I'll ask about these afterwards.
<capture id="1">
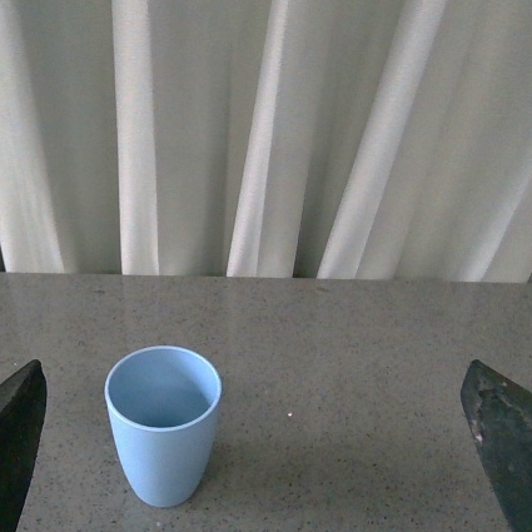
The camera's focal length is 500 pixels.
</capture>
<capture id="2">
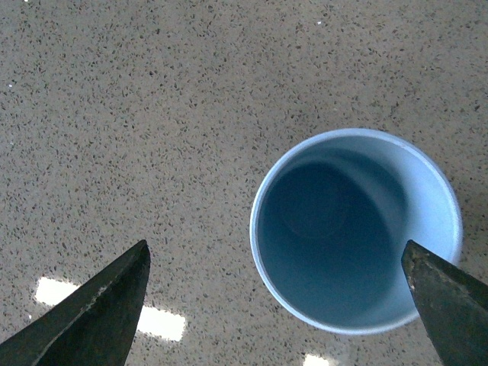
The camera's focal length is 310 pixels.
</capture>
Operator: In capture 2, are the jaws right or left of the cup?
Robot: Left.
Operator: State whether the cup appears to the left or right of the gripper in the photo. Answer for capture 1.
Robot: Left.
